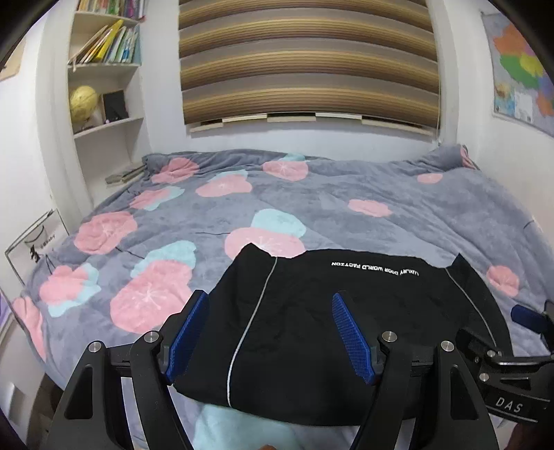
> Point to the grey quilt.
<312, 194>
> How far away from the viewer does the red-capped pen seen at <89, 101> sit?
The camera can't see the red-capped pen from here.
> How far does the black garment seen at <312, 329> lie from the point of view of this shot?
241 mm from the camera.
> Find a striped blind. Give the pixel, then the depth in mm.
<308, 62>, 726 mm
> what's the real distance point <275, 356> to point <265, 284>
About 142 mm, straight-line.
